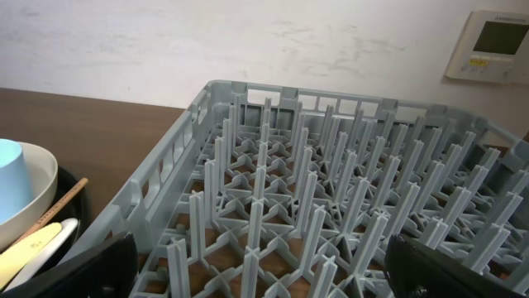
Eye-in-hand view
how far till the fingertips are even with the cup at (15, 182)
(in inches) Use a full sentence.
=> Moving straight along its axis, the tool tip reaches the level of the cup at (15, 182) after 6.0 in.
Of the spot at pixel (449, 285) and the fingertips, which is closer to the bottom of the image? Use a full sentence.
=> The spot at pixel (449, 285) is closer to the bottom edge than the fingertips.
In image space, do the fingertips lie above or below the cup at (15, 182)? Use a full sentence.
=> The fingertips appear below the cup at (15, 182) in the picture.
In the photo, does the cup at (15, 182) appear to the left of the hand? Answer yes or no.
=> yes
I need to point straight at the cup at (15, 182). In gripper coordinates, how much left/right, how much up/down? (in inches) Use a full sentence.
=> To line the gripper up with the cup at (15, 182) in its own frame, it should move 9.7 in left and 2.7 in down.
